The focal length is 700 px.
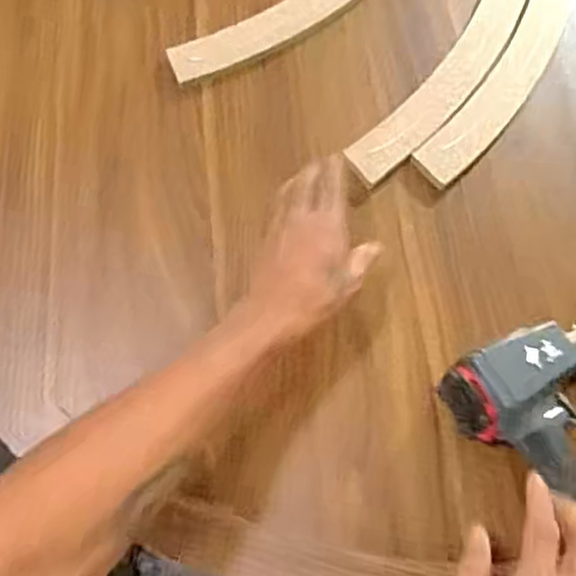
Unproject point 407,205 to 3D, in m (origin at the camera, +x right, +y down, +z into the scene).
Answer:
(0.116, -0.082, 0.668)

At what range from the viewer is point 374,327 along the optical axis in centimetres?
63.1

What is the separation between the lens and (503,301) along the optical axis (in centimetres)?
66.4

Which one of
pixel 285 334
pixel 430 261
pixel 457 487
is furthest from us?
pixel 430 261

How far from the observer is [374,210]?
26.19 inches

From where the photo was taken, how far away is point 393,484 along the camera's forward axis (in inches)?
23.21

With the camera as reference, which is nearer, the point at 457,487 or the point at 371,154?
the point at 457,487

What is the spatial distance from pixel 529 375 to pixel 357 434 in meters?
0.150

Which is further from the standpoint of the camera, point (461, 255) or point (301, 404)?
point (461, 255)

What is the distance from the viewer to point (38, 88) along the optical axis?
0.702m

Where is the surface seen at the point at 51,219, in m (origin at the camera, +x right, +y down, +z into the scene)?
(-0.222, -0.067, 0.655)

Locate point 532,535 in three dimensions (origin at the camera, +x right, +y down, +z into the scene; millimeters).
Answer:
(151, 150, 443)

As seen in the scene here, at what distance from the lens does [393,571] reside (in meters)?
0.571

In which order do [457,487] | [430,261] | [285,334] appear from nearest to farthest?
1. [285,334]
2. [457,487]
3. [430,261]

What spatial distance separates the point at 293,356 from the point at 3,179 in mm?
331

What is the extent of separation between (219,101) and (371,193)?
0.186 meters

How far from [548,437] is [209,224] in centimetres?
34.5

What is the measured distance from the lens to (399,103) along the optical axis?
2.340 ft

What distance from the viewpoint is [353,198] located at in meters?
0.668

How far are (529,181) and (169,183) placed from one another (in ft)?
1.186

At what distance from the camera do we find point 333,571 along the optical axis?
1.874ft

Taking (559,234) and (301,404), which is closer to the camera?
(301,404)

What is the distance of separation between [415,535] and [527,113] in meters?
0.431
